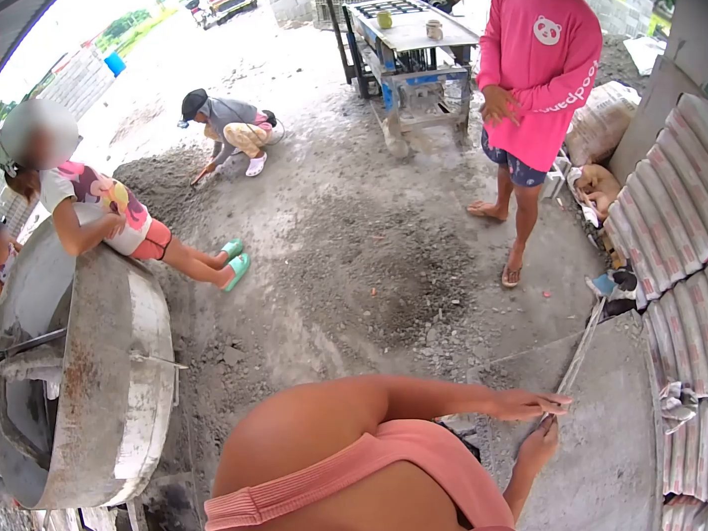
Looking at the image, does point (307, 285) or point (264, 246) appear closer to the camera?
point (307, 285)

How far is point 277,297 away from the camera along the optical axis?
5.243 ft

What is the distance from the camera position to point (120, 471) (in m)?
0.624

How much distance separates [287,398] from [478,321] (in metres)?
1.346

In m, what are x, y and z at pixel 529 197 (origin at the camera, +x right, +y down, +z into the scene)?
(0.696, -0.283, 1.058)

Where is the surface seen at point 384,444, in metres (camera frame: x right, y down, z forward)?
(0.029, 0.156, 0.236)

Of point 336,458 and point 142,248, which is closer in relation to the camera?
point 336,458

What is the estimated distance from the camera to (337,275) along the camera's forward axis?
1.539m

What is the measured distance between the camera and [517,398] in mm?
433

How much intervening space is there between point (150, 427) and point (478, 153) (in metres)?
2.216

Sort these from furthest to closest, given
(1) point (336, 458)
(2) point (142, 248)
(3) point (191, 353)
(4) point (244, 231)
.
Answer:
(4) point (244, 231) > (3) point (191, 353) > (2) point (142, 248) > (1) point (336, 458)

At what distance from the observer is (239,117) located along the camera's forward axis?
5.899ft

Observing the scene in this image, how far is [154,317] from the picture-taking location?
3.197 feet

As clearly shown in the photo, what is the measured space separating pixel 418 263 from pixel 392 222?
0.981 ft

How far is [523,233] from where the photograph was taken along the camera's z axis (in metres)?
1.268

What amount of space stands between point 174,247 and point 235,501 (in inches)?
52.25

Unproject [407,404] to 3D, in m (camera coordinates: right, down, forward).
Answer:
(0.079, 0.201, 0.411)

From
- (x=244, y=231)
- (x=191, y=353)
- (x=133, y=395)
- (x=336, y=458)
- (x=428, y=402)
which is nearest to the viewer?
(x=336, y=458)

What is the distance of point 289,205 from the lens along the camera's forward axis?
188.5 centimetres

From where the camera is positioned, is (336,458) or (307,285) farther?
(307,285)

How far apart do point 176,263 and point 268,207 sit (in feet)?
2.514

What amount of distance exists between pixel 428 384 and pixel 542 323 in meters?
1.234

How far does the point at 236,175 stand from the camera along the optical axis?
2.141 metres
